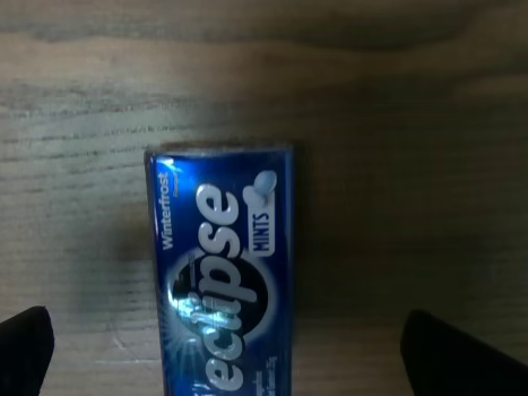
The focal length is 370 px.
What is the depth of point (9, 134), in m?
0.114
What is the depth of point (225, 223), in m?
0.097
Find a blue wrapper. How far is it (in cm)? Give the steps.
Position in the image: (221, 190)
Endpoints: (156, 270), (291, 270)
Size in pixels = 291 - 156 = 135 px
Real size: about 3.7 cm
Depth = focal length * real size / size in pixels = 370 * 3.7 / 135 = 10.1 cm
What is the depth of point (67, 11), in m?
0.107
